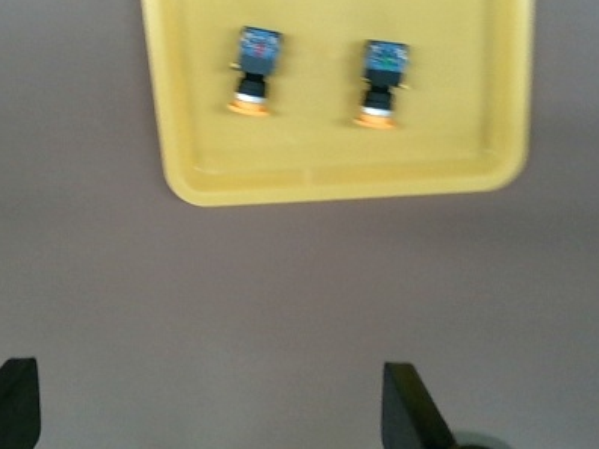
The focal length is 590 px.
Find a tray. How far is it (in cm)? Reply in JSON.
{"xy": [493, 161], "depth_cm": 54.6}
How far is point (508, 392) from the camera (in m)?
0.62
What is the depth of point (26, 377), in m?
0.14
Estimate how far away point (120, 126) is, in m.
0.58
